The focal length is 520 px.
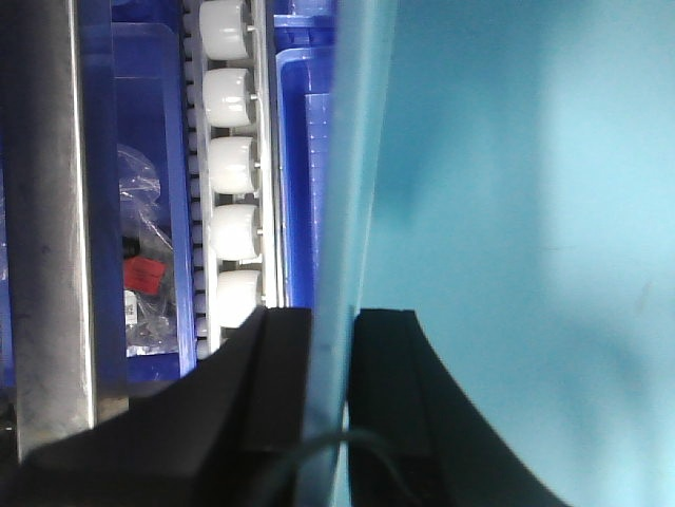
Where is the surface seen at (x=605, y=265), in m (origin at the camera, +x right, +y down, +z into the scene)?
(0.102, 0.013, 0.190)

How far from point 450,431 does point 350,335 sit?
0.087 ft

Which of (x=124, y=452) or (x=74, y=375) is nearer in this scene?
(x=124, y=452)

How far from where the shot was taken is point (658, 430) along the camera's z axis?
0.655 feet

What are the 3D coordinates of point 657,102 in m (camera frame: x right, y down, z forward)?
(0.122, -0.047, 0.192)

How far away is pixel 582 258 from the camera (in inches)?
7.49

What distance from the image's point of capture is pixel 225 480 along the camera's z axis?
7.2 centimetres

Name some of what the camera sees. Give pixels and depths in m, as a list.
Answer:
- steel rail (47,211): 0.230 m

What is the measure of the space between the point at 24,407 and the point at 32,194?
9.3cm

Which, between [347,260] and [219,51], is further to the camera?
[219,51]

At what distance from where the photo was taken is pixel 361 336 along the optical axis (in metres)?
0.105

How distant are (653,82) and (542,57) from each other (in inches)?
1.70

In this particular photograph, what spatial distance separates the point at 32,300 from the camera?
230 mm

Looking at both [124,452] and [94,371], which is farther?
[94,371]

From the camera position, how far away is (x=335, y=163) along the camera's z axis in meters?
0.090

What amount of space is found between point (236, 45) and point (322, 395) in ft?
0.745

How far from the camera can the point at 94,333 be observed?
236mm

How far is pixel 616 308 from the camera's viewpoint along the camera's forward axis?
19.0 centimetres
